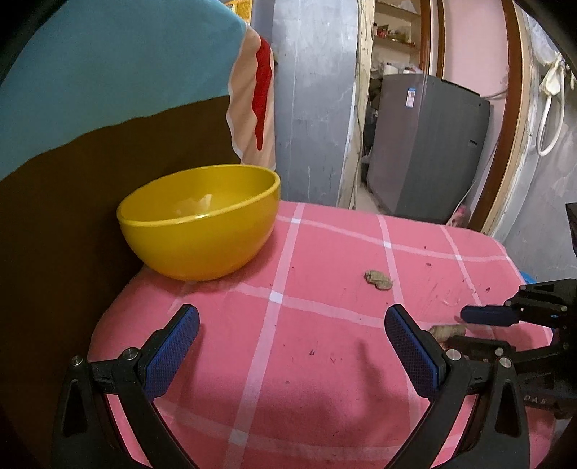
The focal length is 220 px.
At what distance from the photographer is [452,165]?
0.86 m

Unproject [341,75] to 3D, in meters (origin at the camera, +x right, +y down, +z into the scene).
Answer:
(0.132, -0.427, 0.433)

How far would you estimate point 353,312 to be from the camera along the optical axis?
0.518 ft

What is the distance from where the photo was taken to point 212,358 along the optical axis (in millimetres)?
113

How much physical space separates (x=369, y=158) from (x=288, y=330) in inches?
58.20

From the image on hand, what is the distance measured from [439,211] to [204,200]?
1.25 meters

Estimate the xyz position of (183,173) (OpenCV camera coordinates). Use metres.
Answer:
(-0.111, -0.072, 0.203)

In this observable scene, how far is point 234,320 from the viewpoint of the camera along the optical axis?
13.8 centimetres

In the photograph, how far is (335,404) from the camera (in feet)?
0.33

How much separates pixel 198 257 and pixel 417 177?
110.2cm

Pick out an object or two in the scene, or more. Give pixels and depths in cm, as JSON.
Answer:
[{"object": "grey appliance", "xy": [426, 152], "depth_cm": 83.9}, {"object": "yellow bowl", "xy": [200, 220], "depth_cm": 11.2}]

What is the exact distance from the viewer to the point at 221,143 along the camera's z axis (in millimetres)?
275

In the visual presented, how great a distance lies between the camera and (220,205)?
8.88 inches

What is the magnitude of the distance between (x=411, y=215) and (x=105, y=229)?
125.0 cm

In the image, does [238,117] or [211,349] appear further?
[238,117]

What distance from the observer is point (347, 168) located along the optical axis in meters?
0.61

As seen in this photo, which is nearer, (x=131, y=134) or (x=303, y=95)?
(x=131, y=134)
